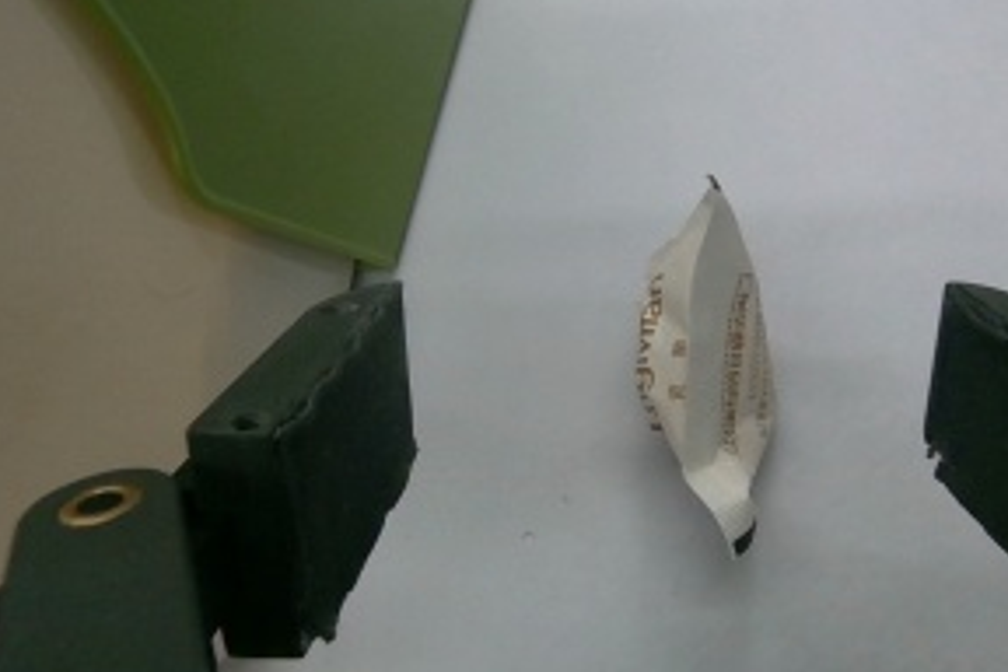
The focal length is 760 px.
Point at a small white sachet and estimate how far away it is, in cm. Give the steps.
Location: (712, 362)
Opposite edges: (682, 233), (727, 545)
Apparent size = sqrt((727 - 682)^2 + (545 - 233)^2) = 315 px
True size ≈ 5.4 cm
Distance = focal length * true size / apparent size = 760 * 5.4 / 315 = 13.0 cm
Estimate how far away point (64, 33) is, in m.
0.100
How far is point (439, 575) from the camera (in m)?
0.148
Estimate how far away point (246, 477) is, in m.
0.066
